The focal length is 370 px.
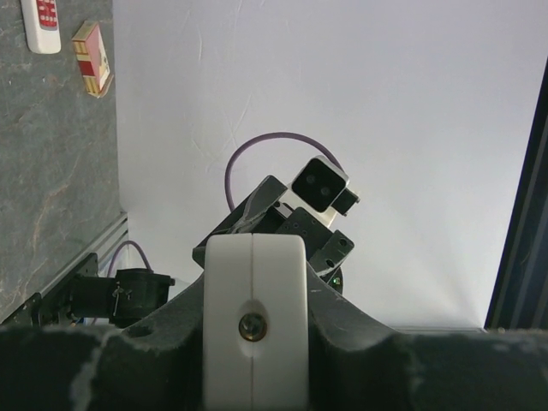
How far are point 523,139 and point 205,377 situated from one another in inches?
39.72

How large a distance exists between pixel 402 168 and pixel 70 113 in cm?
68.2

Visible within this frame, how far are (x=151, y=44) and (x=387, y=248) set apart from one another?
705 millimetres

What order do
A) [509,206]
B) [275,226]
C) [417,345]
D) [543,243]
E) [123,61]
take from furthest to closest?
[543,243] > [509,206] > [123,61] > [275,226] > [417,345]

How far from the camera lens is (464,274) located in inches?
37.55

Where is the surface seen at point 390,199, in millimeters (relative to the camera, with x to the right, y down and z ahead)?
(273, -13, 881)

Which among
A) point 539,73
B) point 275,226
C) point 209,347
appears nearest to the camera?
point 209,347

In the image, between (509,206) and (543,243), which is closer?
(509,206)

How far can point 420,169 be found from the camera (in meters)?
0.864

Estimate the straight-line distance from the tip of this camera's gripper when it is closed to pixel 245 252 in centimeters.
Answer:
7.8

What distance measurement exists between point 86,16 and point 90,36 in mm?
57

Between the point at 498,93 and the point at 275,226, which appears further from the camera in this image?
the point at 498,93

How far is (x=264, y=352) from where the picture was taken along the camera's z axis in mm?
66

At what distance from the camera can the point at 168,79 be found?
0.764 m

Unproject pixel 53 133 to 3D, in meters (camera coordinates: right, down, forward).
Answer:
(-0.300, -0.098, 0.492)

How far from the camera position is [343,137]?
0.829m

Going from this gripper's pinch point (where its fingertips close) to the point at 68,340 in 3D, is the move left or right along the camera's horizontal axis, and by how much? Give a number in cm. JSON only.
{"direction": "left", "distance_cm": 1.6}

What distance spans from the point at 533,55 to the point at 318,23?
1.563 ft

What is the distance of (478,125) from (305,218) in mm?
699

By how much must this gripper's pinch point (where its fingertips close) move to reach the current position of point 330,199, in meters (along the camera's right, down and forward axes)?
(0.060, -0.025, 0.207)

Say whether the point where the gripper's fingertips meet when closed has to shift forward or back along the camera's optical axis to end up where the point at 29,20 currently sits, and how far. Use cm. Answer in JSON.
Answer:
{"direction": "forward", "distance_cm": 25.9}

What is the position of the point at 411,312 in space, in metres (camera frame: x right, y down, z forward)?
(0.359, 0.282, 0.976)

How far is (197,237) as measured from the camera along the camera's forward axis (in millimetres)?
869

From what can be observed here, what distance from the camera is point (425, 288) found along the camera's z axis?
0.956 meters

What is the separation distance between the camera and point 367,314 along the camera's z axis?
3.13 inches

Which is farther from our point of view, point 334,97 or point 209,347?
point 334,97

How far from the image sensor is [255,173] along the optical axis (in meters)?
0.837
